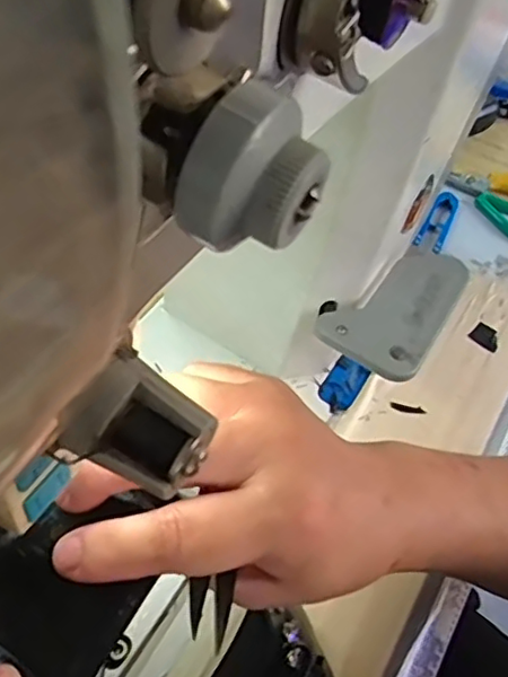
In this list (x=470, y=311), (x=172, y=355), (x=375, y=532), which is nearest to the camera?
(x=375, y=532)

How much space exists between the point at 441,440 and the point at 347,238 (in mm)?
183

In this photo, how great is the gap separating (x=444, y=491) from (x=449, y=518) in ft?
0.036

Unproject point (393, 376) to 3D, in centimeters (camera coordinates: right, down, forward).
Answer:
(8.6, 2.3, 40.9)

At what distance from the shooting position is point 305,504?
210 mm

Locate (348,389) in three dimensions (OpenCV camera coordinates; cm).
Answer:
(7.1, 3.9, 49.9)

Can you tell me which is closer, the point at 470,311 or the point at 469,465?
the point at 469,465

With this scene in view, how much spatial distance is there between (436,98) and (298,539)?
20.6cm

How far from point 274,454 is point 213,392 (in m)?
0.034

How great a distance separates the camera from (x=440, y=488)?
27.3cm

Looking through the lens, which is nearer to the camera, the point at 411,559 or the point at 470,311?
the point at 411,559

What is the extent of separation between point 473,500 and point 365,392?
21.9 cm

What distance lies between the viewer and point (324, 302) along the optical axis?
0.433 m

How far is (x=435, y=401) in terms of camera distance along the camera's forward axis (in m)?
0.497

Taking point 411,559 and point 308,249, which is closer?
point 411,559

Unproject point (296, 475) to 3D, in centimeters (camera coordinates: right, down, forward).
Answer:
(1.4, 4.4, 21.5)

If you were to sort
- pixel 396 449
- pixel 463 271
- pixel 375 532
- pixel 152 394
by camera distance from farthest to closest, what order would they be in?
pixel 463 271, pixel 396 449, pixel 375 532, pixel 152 394

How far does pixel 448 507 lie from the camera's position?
27.1 centimetres

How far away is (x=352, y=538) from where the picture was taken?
0.223 metres

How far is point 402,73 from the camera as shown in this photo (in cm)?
28.5

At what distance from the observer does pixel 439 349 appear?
1.710ft

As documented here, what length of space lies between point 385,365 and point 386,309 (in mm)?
41

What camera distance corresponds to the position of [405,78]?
28.7cm
